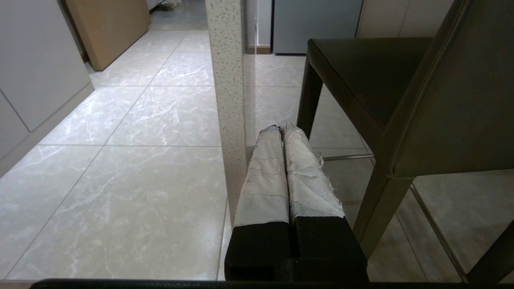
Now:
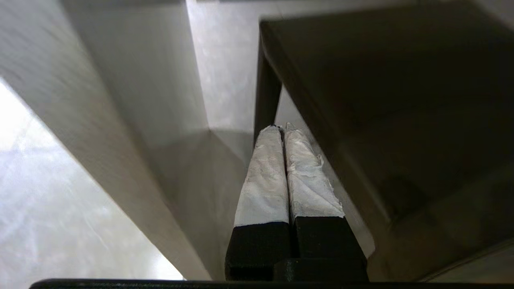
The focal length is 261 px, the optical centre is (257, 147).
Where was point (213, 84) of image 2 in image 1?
[263, 114]
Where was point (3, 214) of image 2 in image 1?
[91, 187]
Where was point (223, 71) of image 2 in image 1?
[272, 105]
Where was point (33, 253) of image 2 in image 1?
[108, 217]
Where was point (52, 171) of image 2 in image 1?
[129, 163]
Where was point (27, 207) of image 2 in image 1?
[108, 185]
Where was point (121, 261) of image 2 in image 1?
[171, 234]
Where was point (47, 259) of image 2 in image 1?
[117, 223]
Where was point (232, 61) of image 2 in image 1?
[281, 98]
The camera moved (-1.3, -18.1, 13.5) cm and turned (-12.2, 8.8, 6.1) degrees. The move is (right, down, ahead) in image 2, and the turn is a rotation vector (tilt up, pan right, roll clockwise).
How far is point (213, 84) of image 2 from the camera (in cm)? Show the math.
In image 1: (263, 114)
Lens distortion: small
Corrected for the turn = (263, 114) rotated by (12.2, -8.8, -6.1) degrees = (215, 56)
Parallax in y = 56 - 84 = -28 px
Pixels from centre = 56 - 147 = -91 px
Depth = (focal length × move down - pixels from centre × move ahead) / parallax = (261 × (-18.1) - (-91) × 13.5) / (-28) = (-4724.1 - (-1228.5)) / (-28) = -3495.6 / (-28) = 124.8 cm
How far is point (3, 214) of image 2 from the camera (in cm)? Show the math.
In image 1: (91, 187)
Lens distortion: small
Corrected for the turn = (91, 187) rotated by (12.2, -8.8, -6.1) degrees = (35, 154)
Parallax in y = 154 - 214 = -60 px
Pixels from centre = 154 - 147 = 7 px
Depth = (focal length × move down - pixels from centre × move ahead) / parallax = (261 × (-18.1) - 7 × 13.5) / (-60) = (-4724.1 - 94.5) / (-60) = -4818.6 / (-60) = 80.3 cm
